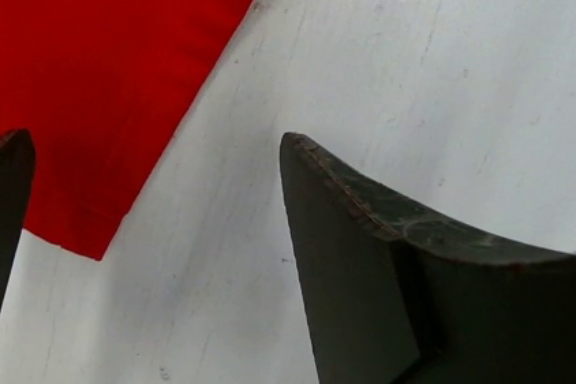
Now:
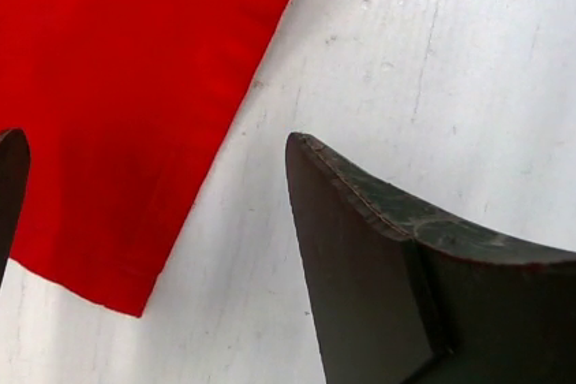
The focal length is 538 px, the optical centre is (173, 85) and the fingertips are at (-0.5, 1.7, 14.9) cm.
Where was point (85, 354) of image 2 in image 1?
[37, 295]
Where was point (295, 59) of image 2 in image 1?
out of view
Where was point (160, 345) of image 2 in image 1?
[121, 287]
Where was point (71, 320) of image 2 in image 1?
[24, 258]
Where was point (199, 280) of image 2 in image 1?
[171, 221]
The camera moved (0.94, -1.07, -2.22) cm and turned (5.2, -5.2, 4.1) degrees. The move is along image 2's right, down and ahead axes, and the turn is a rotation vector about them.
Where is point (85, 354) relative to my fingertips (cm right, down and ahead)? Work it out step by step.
Same point in image 1: (37, 295)
Lens distortion: small
Corrected for the turn = (37, 295) rotated by (-5.2, 5.2, -4.1) degrees = (101, 357)
Shift in x = 101 - 85 = 16 px
Pixels from centre = 101 - 173 = -72 px
Depth = (focal length * move right - pixels from centre * move ahead) / shift = (538 * 0.94 - (-72) * (-2.22)) / 16 = (505.72 - 159.84) / 16 = 345.88 / 16 = 21.6 cm
Right of the camera = (x - centre x) * depth / focal length = (85 - 173) * 21.6 / 538 = -3.5 cm
Down from the camera = (y - centre y) * depth / focal length = (354 - 85) * 21.6 / 538 = 10.8 cm
From the fingertips = (right, down, depth) - fingertips = (-3.5, 10.8, 21.6) - (-0.5, 1.7, 14.9) = (-3.0, 9.1, 6.7) cm
Between the fingers? no
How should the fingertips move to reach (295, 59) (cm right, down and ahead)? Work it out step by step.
Same point in image 1: out of view, so can't triangulate
Depth by eye ≈ 17.2 cm
Right of the camera = (x - centre x) * depth / focal length = (295 - 173) * 17.2 / 538 = 3.9 cm
Down from the camera = (y - centre y) * depth / focal length = (59 - 85) * 17.2 / 538 = -0.8 cm
From the fingertips = (right, down, depth) - fingertips = (3.9, -0.8, 17.2) - (-0.5, 1.7, 14.9) = (4.4, -2.5, 2.3) cm
Between the fingers? no
